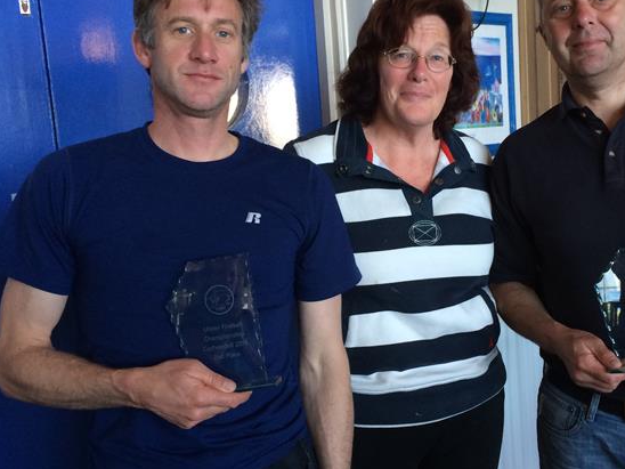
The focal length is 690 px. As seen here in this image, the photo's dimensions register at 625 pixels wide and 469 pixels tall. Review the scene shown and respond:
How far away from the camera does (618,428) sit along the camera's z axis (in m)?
1.48

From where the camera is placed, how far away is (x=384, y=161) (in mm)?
1681

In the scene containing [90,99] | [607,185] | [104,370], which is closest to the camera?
[104,370]

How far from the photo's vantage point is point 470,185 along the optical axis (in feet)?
5.65

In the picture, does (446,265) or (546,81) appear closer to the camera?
(446,265)

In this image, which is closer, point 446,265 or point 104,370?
point 104,370

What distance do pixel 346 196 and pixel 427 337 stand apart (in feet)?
1.25

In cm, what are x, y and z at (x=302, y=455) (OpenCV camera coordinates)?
(-2, 46, 142)

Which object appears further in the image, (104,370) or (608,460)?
(608,460)

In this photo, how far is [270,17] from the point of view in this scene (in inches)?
91.2

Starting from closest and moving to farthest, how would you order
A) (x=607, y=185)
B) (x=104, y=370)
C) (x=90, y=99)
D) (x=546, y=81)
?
(x=104, y=370) → (x=607, y=185) → (x=90, y=99) → (x=546, y=81)

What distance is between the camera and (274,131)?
7.74 feet

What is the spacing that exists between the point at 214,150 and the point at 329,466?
2.36 ft

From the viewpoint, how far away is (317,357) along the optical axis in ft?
4.92

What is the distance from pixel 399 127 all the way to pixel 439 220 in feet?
0.88

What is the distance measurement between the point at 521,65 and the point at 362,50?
1326 mm

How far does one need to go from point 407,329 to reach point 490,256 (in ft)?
0.99

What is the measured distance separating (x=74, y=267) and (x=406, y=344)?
2.42 ft

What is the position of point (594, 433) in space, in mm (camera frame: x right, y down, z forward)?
(637, 448, 1511)

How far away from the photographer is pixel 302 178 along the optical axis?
145 centimetres

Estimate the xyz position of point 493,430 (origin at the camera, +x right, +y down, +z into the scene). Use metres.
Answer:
(0.46, 0.49, 1.70)

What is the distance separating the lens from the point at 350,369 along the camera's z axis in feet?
5.28

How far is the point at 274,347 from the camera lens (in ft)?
4.50
